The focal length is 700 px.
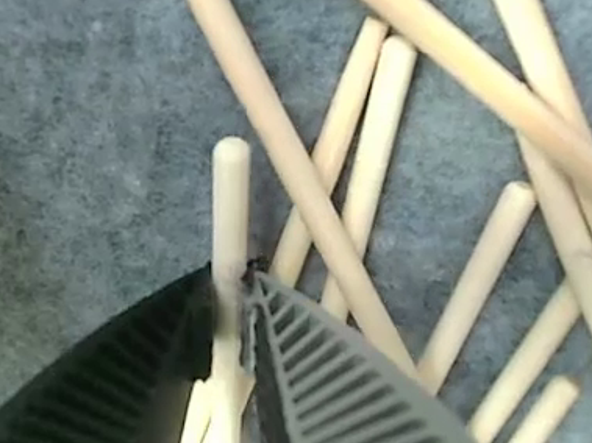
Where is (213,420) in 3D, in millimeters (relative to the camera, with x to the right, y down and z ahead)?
(-17, 40, 144)

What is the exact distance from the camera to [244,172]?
0.385ft

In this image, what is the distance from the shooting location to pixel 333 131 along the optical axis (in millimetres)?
116

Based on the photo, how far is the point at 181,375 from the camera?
0.368 feet

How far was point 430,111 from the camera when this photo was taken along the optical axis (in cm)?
11.7

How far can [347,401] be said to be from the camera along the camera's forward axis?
0.097 m

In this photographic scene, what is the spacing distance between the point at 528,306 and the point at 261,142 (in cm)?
6.0

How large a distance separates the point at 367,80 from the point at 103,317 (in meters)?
0.069

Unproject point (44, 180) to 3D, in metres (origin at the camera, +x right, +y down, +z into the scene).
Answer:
(-0.045, -0.007, 0.122)

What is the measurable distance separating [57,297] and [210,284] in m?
0.032

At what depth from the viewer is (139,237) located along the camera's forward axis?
128 mm

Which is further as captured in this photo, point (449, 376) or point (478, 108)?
point (449, 376)

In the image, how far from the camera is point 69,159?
12.0 centimetres

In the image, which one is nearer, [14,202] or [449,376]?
[14,202]

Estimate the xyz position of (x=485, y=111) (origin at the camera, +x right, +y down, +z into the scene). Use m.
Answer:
(0.031, -0.018, 0.117)

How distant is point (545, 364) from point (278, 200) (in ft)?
0.200

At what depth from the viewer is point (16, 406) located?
9.2 cm

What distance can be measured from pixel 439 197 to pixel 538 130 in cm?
2.1

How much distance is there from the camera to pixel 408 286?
0.134 m

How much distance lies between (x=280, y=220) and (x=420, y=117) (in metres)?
0.031

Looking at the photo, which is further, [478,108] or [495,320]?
[495,320]
